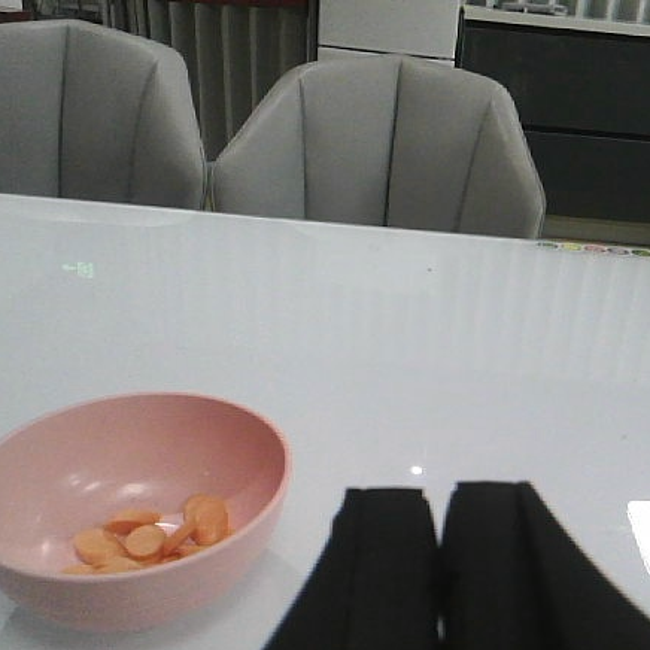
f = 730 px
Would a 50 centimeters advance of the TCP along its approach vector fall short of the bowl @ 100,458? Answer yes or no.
No.
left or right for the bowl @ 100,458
Left, judging by the image.
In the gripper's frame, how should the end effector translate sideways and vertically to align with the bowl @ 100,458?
Go 16.1 centimeters left and 10.9 centimeters down.
